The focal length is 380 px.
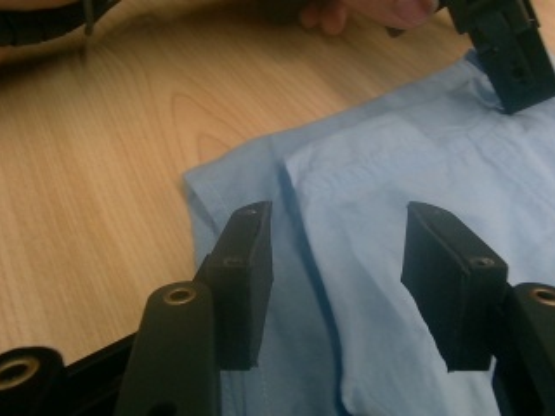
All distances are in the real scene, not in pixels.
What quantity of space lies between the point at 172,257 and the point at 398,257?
72 mm

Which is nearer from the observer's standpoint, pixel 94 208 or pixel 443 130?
pixel 94 208

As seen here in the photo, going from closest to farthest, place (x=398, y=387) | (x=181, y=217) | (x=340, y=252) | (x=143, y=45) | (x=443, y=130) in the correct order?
(x=398, y=387)
(x=340, y=252)
(x=181, y=217)
(x=443, y=130)
(x=143, y=45)

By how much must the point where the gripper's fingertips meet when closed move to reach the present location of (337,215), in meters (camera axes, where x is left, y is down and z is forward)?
(-0.001, -0.004, 0.010)

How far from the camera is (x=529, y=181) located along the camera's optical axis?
0.150 m

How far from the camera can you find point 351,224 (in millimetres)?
120

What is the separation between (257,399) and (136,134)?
0.363ft

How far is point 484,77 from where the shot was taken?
0.619ft

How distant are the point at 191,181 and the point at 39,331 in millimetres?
66

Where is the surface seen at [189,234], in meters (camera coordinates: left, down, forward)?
(0.030, 0.009, 0.132)

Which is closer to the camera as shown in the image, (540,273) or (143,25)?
(540,273)

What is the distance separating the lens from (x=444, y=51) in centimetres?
20.4

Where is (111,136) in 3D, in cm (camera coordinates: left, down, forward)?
(6.5, -2.9, 15.5)

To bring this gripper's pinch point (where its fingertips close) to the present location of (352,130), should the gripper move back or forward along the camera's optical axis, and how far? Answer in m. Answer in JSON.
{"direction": "forward", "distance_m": 0.041}

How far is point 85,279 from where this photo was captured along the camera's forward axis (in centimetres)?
12.1

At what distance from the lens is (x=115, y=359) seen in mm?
63

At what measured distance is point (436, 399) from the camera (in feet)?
0.291

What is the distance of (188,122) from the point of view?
6.35 inches

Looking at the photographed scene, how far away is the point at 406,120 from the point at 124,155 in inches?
4.62

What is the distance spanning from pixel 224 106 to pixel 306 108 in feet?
0.119

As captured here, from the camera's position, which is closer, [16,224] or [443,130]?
[16,224]

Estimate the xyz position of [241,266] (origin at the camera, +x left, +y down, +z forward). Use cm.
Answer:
(0.6, 1.1, 7.0)

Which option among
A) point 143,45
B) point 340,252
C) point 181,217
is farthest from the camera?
point 143,45

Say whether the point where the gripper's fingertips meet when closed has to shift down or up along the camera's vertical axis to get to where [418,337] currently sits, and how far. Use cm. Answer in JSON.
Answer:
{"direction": "down", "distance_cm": 2.7}

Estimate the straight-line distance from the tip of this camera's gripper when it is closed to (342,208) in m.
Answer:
0.014

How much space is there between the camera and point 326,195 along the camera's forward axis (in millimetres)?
125

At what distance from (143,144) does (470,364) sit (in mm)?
135
